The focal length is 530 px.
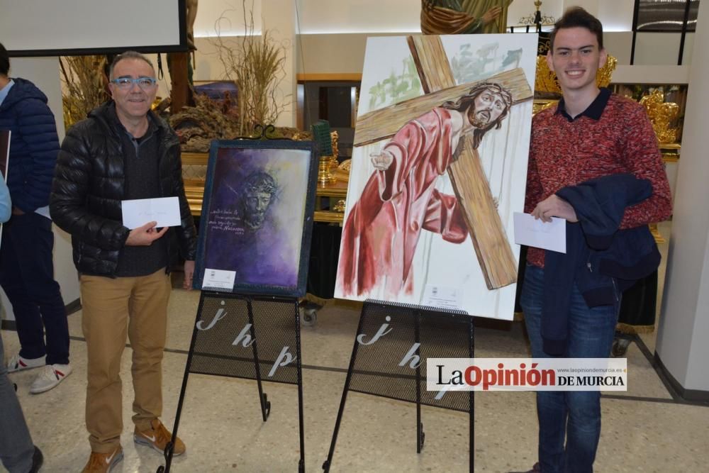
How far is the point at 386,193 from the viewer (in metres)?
1.84

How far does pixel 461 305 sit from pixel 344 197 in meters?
2.08

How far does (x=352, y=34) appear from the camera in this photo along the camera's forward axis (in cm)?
853

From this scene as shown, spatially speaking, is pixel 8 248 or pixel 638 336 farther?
pixel 638 336

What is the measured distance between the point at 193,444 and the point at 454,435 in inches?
45.2

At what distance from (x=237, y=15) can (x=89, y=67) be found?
14.8 feet

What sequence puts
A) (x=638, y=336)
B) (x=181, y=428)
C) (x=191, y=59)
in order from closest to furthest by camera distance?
(x=181, y=428), (x=638, y=336), (x=191, y=59)

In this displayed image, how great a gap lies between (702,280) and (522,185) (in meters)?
1.40

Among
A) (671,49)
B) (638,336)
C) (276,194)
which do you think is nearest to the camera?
(276,194)

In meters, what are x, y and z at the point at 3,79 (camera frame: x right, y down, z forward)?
(-1.59, -0.71, 2.41)

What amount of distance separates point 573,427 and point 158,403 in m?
1.61

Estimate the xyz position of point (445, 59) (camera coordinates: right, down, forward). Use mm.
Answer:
(314, -608, 1835)

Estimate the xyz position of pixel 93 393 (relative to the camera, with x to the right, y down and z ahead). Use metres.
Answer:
(-0.97, 0.59, 1.99)

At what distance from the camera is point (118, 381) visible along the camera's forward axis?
6.70ft

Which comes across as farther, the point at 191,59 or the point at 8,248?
the point at 191,59

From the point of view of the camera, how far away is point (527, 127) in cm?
170

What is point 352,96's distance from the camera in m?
8.55

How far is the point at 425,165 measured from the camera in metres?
1.80

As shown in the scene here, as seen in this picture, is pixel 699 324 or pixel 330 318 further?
pixel 330 318

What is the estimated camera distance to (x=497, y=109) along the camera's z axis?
1.74m

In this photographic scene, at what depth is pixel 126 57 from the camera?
184cm

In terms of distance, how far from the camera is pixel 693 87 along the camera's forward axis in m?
2.69

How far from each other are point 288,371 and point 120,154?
3.27 ft
